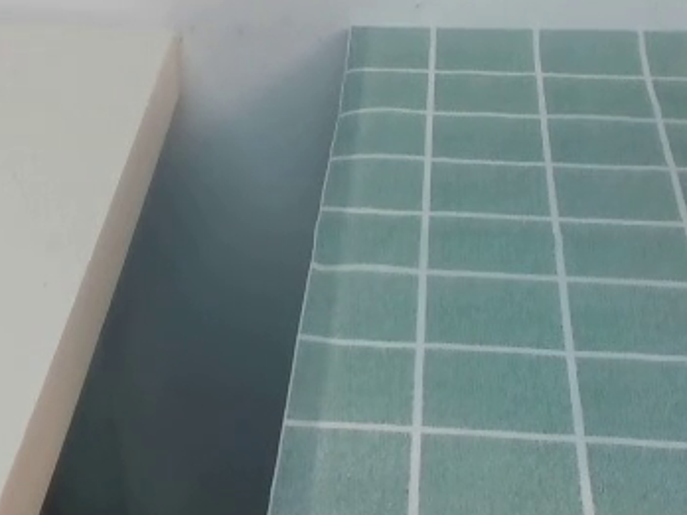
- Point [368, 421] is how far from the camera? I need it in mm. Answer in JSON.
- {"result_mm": 366}
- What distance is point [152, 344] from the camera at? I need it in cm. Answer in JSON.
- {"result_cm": 73.7}
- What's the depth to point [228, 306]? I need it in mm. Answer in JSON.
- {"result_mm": 717}
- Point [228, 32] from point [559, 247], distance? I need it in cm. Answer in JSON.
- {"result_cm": 24.4}
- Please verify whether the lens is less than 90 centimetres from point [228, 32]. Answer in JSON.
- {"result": true}
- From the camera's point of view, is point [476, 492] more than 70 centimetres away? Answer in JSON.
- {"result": false}
